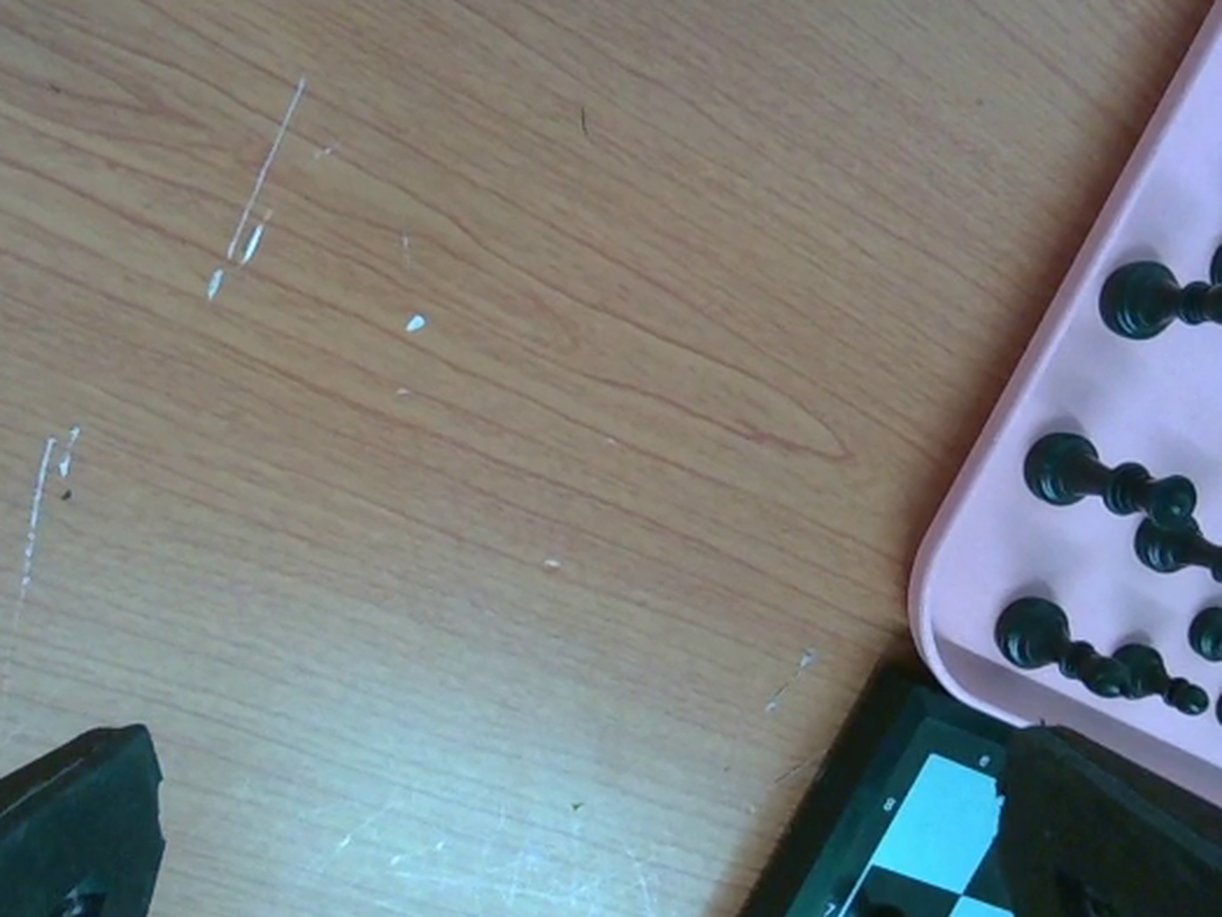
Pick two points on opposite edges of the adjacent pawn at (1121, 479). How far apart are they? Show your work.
Physical size ≈ 3.9 cm
Edges: (1025, 461), (1194, 494)
Apparent size = √((1194 − 1025)² + (494 − 461)²) = 172 px
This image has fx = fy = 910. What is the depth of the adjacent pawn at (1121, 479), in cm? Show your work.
Depth = focal length × physical size ÷ apparent size = 910 × 3.9 ÷ 172 = 20.6 cm
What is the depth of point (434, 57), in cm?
18.0
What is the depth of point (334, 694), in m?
0.20
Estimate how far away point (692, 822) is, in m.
0.23
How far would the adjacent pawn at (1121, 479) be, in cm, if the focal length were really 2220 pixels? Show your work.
Depth = focal length × physical size ÷ apparent size = 2220 × 3.9 ÷ 172 = 50.3 cm
